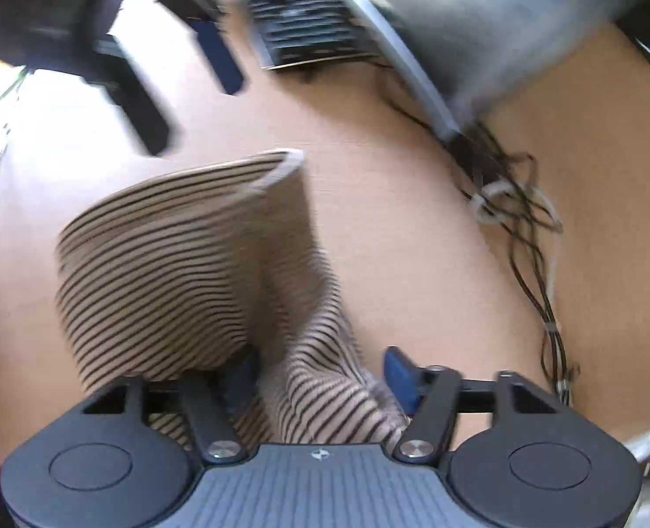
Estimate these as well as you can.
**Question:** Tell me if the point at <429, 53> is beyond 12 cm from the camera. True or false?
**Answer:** true

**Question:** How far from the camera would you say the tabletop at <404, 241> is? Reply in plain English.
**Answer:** About 29.8 cm from the camera.

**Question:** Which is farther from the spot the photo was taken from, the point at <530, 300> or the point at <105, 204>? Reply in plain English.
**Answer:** Farther: the point at <530, 300>

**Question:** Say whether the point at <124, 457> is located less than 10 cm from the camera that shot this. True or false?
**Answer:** true

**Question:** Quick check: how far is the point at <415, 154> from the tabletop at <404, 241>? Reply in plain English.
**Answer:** Roughly 13.3 cm.

